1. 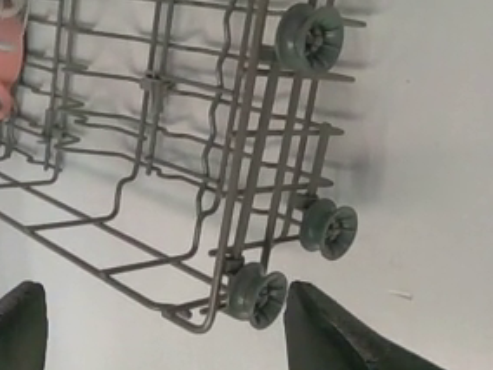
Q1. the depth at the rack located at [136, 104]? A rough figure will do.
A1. 50 cm

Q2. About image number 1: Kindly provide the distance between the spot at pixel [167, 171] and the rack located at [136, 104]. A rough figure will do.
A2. 6 cm

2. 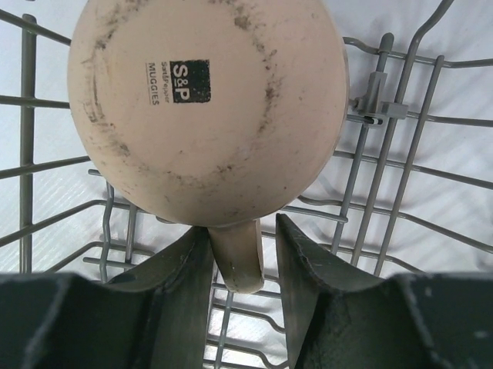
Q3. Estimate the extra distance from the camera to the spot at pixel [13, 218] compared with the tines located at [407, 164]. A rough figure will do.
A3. 3 cm

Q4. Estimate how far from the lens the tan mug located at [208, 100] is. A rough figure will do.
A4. 8 cm

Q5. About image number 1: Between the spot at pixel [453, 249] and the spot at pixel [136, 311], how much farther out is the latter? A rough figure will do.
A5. 17 cm

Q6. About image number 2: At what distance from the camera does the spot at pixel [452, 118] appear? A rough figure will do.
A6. 17 cm

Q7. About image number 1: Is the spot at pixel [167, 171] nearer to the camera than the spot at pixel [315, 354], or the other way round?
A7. the spot at pixel [315, 354]

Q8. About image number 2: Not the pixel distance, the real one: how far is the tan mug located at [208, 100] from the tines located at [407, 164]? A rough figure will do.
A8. 14 cm

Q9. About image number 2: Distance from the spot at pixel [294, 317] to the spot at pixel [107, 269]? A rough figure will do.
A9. 16 cm

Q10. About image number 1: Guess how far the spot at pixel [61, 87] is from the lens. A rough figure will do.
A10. 56 cm

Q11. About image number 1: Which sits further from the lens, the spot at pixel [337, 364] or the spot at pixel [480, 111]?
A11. the spot at pixel [480, 111]

